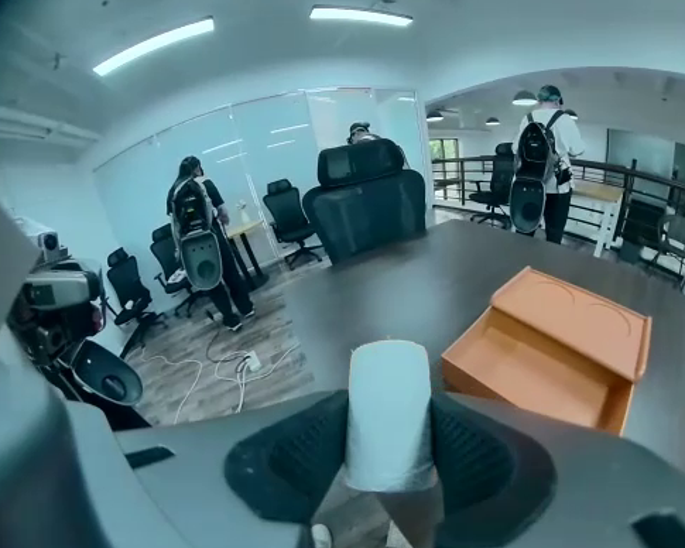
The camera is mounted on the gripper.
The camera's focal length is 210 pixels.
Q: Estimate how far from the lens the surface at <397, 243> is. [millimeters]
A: approximately 806 millimeters
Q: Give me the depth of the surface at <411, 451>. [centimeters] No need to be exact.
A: approximately 8 centimeters
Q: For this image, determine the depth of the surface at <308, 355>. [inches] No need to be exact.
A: approximately 16 inches
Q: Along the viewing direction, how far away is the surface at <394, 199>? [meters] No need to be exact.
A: approximately 0.88 meters
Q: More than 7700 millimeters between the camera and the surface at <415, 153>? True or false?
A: false
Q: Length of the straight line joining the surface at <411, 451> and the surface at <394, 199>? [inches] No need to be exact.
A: approximately 36 inches
